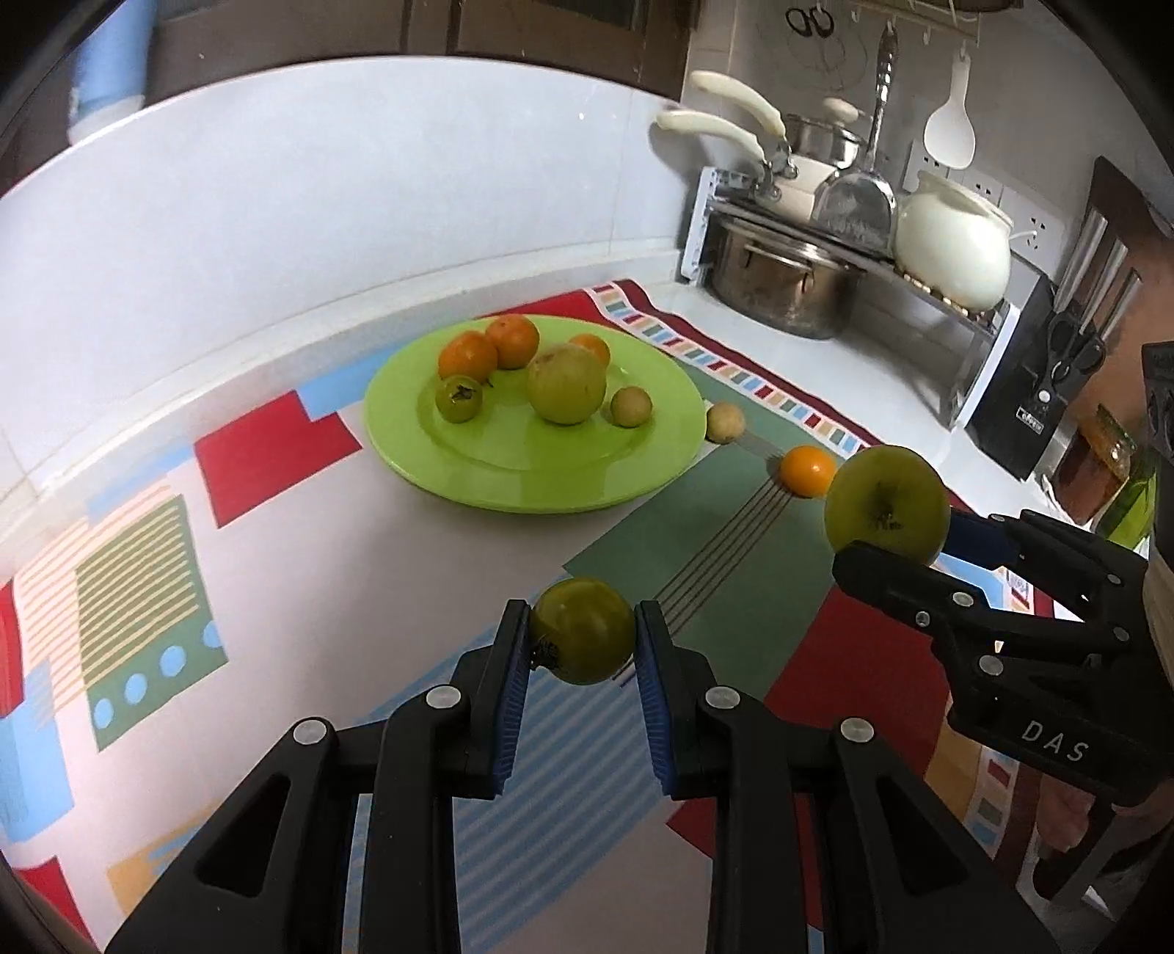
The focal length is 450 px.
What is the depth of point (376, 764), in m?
0.063
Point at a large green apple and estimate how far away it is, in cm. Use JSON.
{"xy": [886, 505], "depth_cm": 12.3}
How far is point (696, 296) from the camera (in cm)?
51.4
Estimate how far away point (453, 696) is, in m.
0.077
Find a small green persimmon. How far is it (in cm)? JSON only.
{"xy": [584, 630], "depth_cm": 10.4}
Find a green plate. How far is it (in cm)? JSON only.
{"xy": [654, 470], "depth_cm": 23.9}
